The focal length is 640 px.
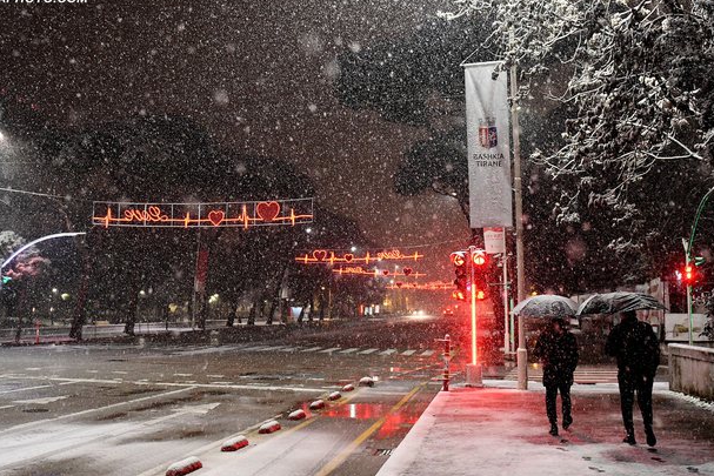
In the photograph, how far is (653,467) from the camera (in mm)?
7661

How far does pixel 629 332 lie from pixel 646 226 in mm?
19307

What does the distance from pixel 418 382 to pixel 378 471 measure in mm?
11767

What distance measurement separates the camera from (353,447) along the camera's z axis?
978 centimetres

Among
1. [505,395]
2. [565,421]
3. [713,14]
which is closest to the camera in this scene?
[713,14]

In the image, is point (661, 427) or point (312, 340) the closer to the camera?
point (661, 427)

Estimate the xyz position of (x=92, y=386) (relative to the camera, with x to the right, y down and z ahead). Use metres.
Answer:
(-7.42, 4.16, 17.95)

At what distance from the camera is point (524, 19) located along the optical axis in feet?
34.6

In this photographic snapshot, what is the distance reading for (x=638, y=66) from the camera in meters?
8.43

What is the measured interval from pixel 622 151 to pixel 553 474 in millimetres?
5973

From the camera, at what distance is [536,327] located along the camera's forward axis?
62.1m

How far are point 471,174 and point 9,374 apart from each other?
16523mm

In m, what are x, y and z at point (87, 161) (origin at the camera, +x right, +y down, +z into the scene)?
(-18.41, -5.22, 43.76)

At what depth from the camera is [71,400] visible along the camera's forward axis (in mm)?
15102

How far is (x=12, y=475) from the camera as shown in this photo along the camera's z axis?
8021 mm

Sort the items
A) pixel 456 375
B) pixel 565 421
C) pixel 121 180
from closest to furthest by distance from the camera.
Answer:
pixel 565 421
pixel 456 375
pixel 121 180

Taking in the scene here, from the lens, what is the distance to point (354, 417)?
1268cm

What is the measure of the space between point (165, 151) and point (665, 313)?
112 feet

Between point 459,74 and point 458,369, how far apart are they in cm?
1511

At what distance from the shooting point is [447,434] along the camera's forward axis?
9874 millimetres

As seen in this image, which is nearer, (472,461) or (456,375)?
(472,461)

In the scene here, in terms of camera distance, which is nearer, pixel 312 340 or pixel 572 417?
pixel 572 417

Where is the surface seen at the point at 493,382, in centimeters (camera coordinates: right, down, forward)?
(394, 418, 1859)
